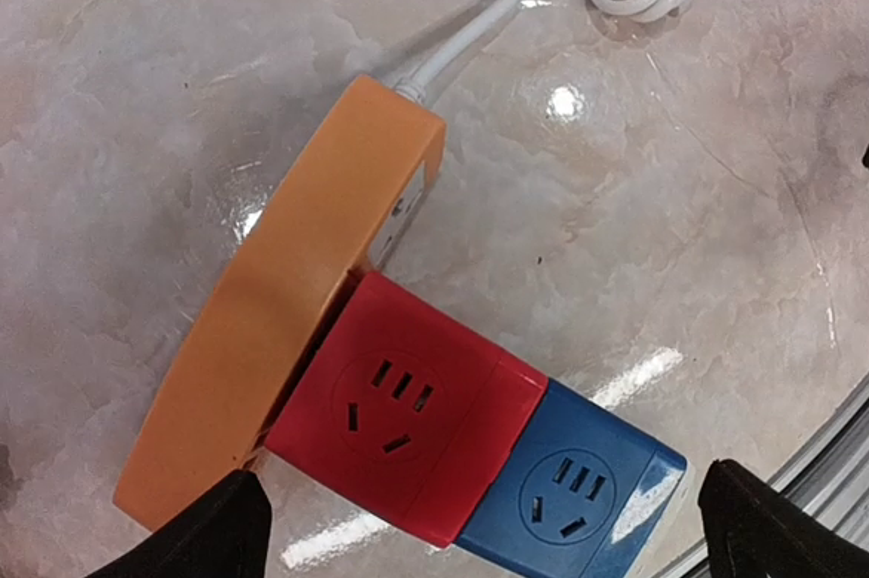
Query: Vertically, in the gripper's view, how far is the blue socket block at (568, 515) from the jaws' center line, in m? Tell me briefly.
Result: Roughly 0.050 m down.
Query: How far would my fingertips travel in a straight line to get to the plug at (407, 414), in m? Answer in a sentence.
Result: It's 0.043 m.
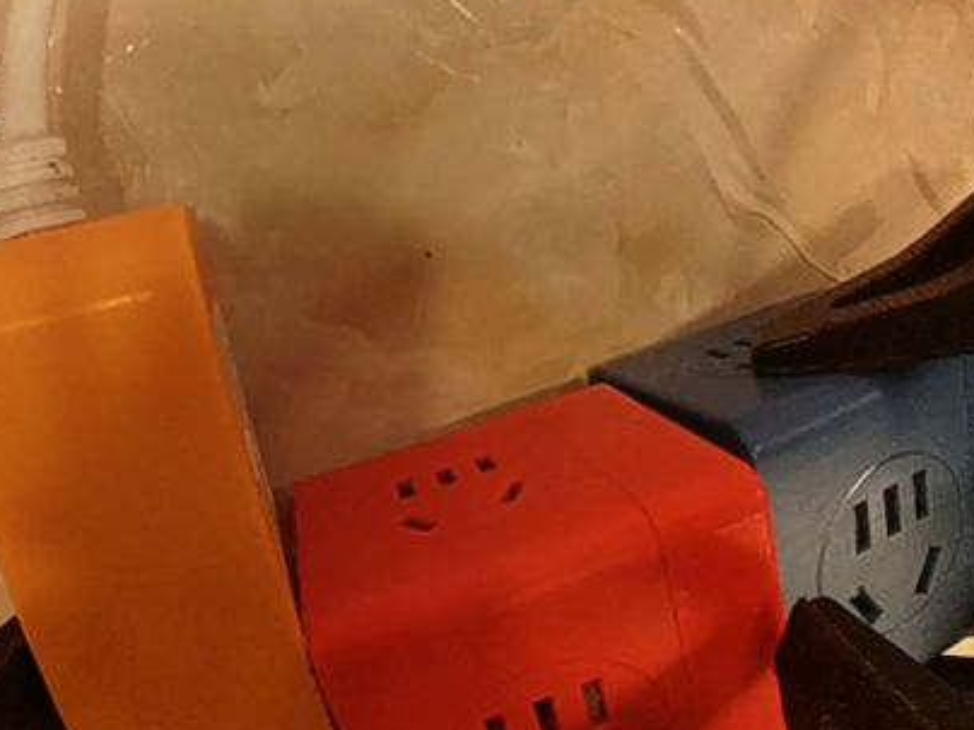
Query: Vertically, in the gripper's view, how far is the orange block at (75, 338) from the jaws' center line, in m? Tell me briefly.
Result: Roughly 0.042 m up.
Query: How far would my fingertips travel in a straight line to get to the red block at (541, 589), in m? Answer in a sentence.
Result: It's 0.017 m.
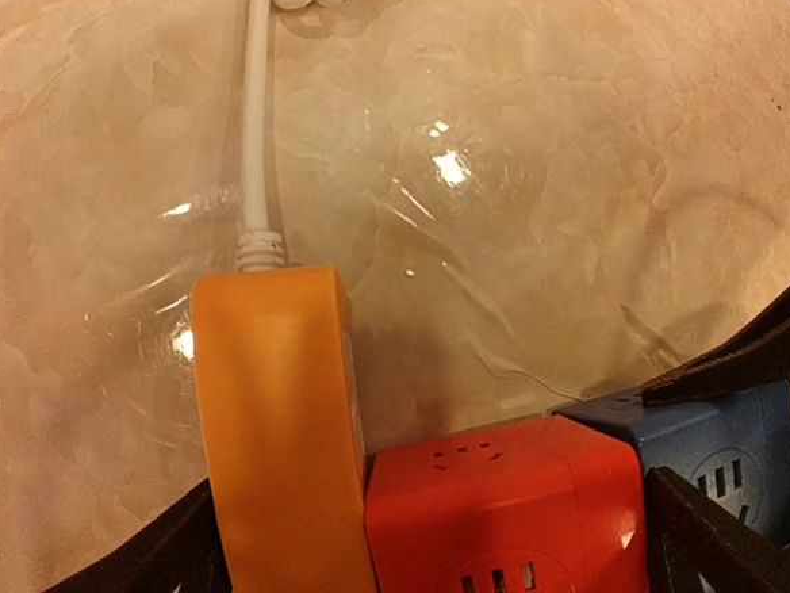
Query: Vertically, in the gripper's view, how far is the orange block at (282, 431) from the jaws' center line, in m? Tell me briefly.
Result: Roughly 0.021 m up.
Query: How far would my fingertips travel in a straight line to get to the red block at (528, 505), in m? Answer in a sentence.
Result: It's 0.021 m.
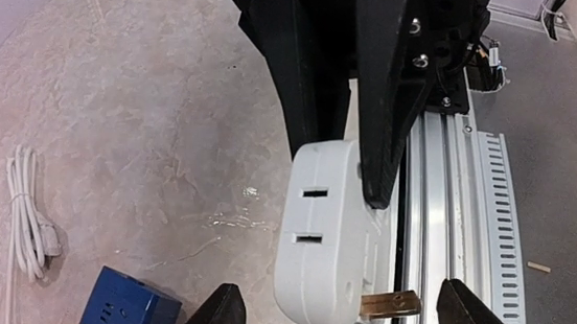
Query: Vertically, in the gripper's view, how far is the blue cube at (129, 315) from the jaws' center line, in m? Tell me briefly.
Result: Roughly 0.146 m down.
